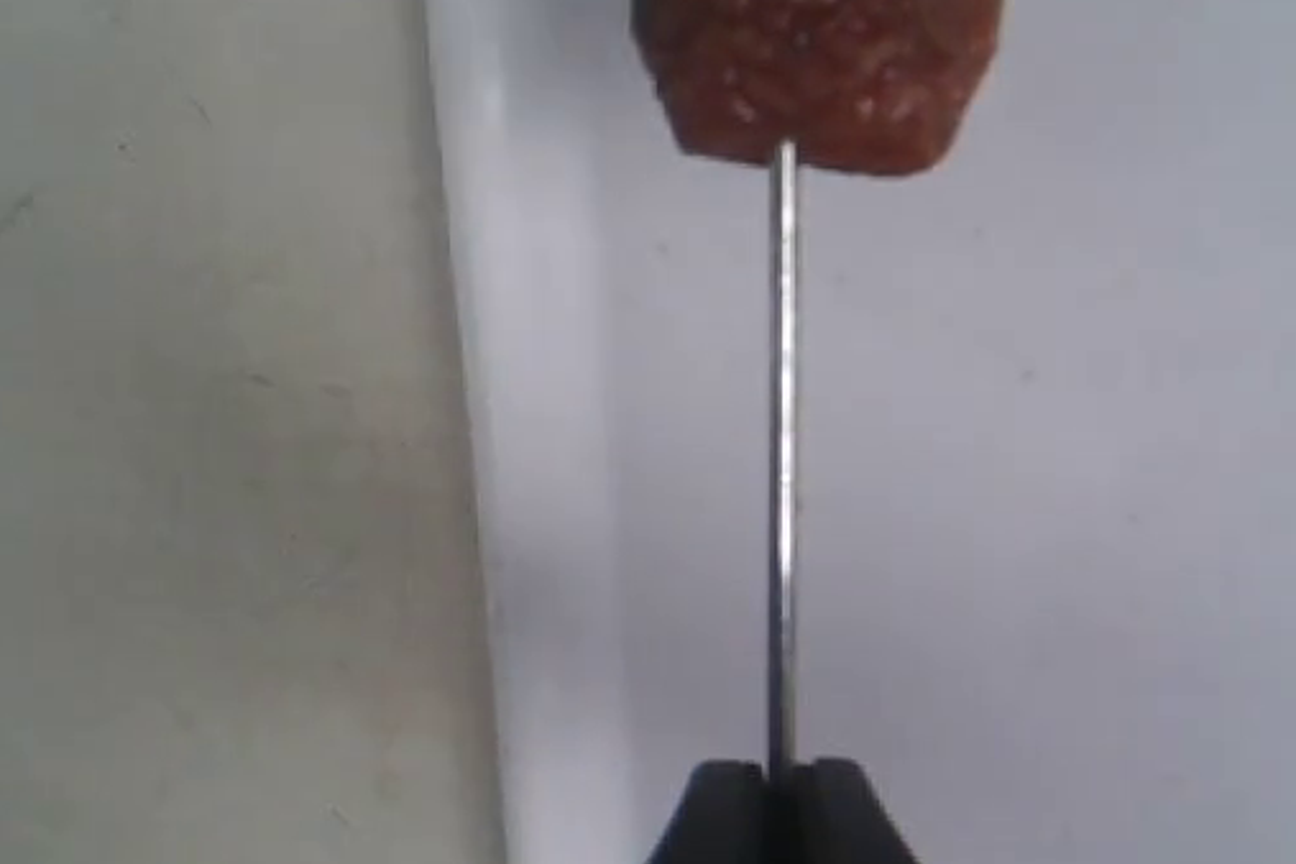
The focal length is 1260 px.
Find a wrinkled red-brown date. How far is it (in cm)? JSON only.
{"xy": [847, 49], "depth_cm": 9.8}
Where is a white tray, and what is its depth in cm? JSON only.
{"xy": [1197, 566], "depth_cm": 13.0}
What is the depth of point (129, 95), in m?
0.211
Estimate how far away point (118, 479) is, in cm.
24.3
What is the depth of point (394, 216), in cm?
18.4
